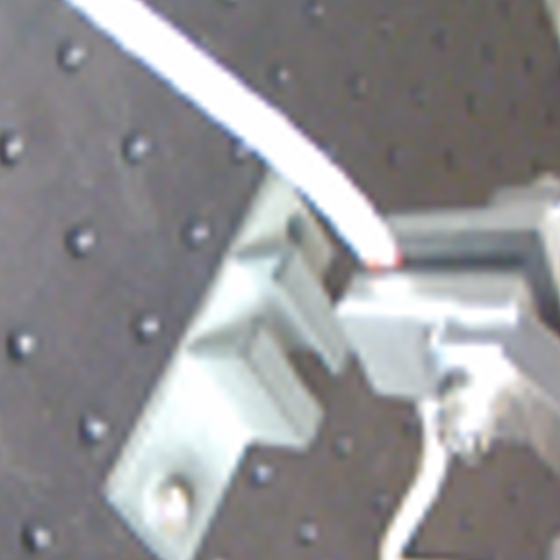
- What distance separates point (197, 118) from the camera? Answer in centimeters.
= 20.8
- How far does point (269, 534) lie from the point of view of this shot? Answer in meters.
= 0.219
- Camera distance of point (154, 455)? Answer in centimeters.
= 19.1
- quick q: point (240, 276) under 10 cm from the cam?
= nope
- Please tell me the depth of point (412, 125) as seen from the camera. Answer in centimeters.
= 27.3
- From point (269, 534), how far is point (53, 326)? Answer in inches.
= 3.3
